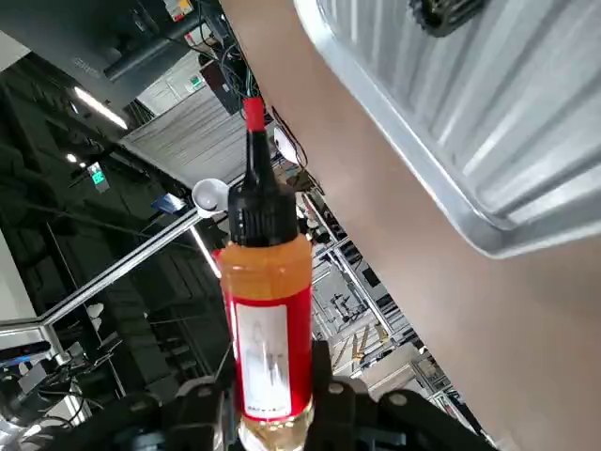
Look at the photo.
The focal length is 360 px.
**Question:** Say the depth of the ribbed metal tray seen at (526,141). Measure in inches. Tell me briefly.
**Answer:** Maybe 5.1 in.

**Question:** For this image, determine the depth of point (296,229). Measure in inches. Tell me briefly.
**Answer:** Approximately 4.5 in.

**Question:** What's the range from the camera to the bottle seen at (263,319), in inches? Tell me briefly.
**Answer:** Roughly 4.3 in.

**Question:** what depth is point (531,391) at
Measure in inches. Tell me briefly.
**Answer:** Around 13.2 in.

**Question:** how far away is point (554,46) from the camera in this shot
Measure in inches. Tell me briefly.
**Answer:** 3.8 in or so.

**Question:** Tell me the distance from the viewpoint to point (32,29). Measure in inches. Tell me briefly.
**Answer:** It's 31.3 in away.

